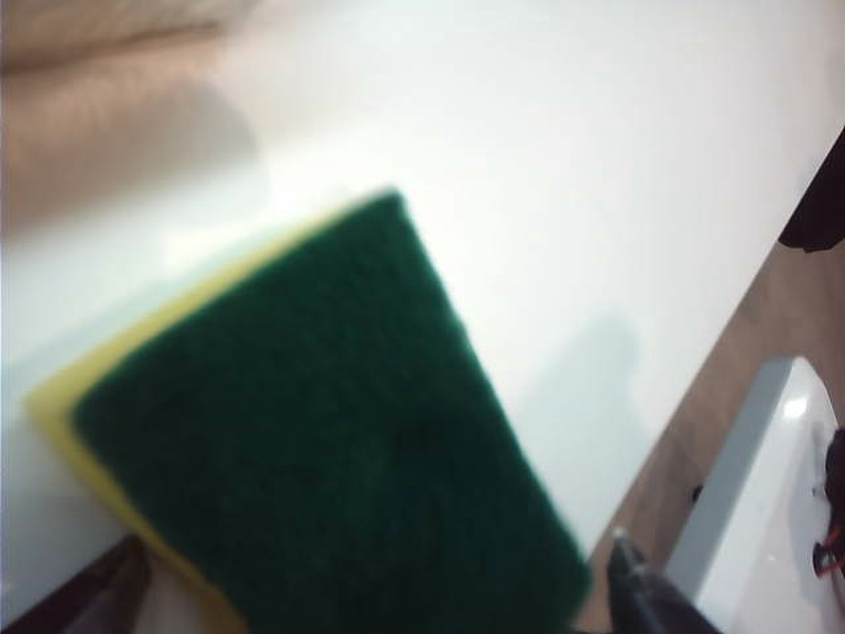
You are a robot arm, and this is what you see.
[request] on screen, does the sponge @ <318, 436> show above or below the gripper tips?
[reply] Above.
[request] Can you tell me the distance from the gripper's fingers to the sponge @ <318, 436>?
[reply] Approximately 0.035 m.
